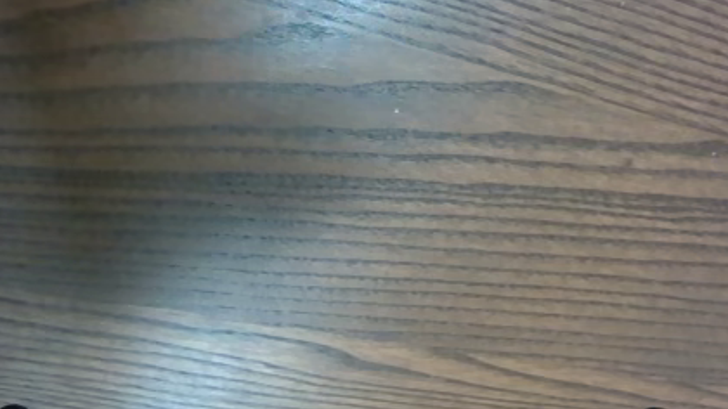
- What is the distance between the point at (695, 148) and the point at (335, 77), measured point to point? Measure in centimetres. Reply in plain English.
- distance from the point at (695, 148) to the point at (335, 77) is roughly 15.8 centimetres
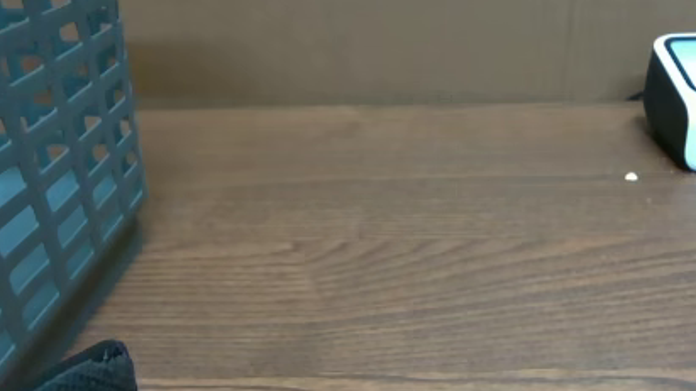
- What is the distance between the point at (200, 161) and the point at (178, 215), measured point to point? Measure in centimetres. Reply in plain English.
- distance from the point at (200, 161) to the point at (178, 215) is roughly 9.0 centimetres
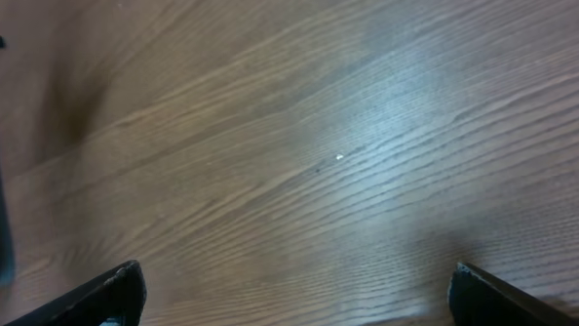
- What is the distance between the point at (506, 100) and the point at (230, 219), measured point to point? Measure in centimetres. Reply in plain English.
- distance from the point at (506, 100) to the point at (230, 219) is roughly 32.8 centimetres
